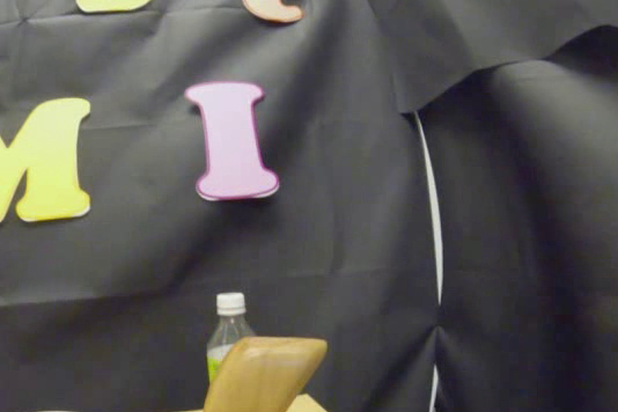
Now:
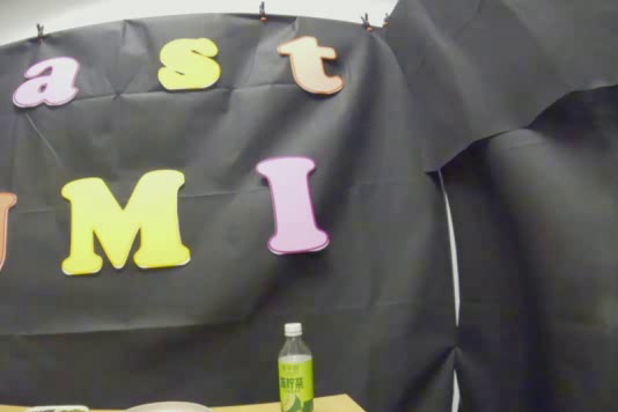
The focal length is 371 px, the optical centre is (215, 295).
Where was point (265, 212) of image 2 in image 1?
[194, 147]
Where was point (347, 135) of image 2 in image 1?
[305, 67]
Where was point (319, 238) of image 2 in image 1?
[267, 181]
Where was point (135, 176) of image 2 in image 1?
[29, 107]
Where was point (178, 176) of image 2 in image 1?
[83, 105]
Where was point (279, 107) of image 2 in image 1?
[221, 31]
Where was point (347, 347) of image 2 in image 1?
[304, 327]
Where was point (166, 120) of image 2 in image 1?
[76, 44]
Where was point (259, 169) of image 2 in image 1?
[189, 95]
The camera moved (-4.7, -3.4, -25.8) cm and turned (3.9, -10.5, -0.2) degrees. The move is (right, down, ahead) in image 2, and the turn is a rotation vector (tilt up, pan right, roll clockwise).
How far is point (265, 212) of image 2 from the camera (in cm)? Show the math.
Match in image 1: (194, 147)
Lens distortion: too large to triangulate
Depth ~ 94.8 cm
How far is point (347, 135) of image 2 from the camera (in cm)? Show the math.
Match in image 1: (305, 67)
Lens distortion: too large to triangulate
Depth ~ 93.1 cm
